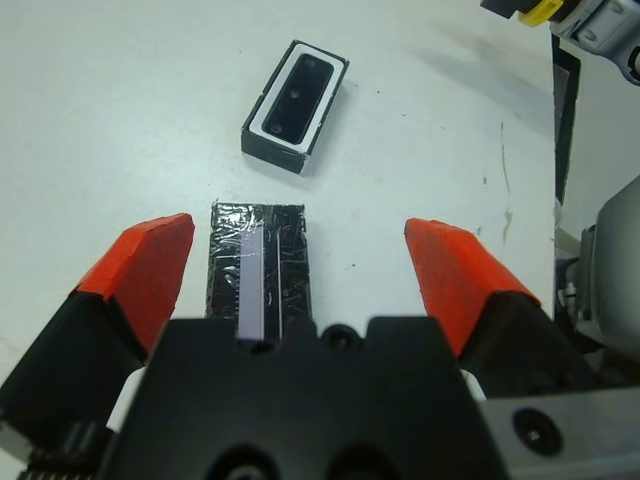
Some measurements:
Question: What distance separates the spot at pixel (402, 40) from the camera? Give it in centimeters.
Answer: 31.0 centimetres, roughly.

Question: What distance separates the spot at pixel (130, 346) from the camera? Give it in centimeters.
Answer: 8.1 centimetres, roughly.

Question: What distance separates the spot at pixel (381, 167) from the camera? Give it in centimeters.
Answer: 24.5 centimetres, roughly.

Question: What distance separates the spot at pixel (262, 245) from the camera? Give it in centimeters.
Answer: 16.5 centimetres, roughly.

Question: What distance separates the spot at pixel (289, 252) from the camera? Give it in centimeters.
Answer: 16.6 centimetres, roughly.

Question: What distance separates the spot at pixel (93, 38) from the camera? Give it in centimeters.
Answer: 23.3 centimetres, roughly.

